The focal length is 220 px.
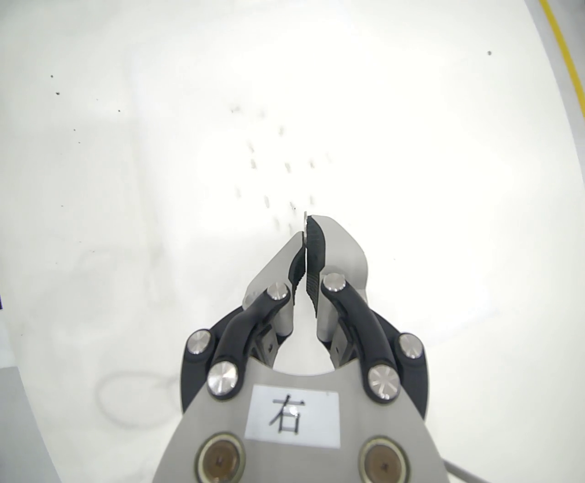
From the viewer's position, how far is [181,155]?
176mm

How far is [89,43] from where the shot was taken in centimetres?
17.7

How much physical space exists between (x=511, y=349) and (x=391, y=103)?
252mm

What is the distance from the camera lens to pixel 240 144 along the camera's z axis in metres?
0.179

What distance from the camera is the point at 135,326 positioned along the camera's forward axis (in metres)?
0.170

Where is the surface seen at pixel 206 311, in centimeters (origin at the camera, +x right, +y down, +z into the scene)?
(-7.2, 6.4, 17.3)

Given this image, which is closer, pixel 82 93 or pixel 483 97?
pixel 82 93

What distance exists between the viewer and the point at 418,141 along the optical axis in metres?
0.190

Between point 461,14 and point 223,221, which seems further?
point 461,14

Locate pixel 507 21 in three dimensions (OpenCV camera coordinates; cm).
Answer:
(22.6, -22.5, 20.1)

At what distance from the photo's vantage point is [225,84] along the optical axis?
7.10 inches

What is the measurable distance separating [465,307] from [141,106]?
0.330 meters

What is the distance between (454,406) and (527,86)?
320 mm

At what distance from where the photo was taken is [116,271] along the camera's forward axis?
170 mm

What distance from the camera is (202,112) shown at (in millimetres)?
178

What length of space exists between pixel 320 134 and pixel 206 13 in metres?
0.154
